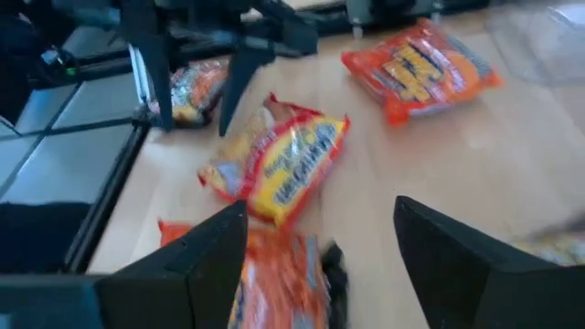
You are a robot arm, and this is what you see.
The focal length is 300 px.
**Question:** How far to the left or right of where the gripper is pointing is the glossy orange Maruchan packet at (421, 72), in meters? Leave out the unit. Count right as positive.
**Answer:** +0.121

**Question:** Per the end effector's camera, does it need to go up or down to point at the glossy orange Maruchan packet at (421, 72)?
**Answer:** up

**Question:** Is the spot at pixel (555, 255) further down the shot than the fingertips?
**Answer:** yes

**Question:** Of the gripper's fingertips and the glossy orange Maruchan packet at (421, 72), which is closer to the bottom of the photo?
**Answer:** the gripper's fingertips

